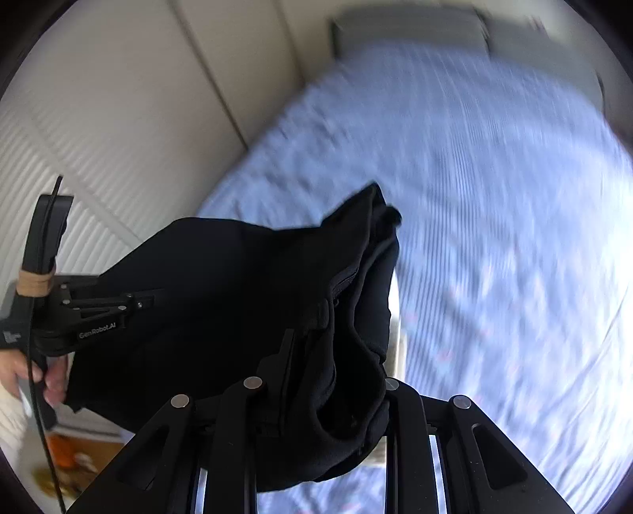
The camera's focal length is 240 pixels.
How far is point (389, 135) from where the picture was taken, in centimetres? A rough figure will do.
about 50 centimetres
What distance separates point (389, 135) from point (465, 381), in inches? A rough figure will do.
about 21 inches
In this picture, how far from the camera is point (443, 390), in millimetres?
about 253 millimetres
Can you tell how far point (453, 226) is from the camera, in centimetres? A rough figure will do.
about 35 centimetres
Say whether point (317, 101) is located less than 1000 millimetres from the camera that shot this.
yes
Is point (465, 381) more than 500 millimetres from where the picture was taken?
no
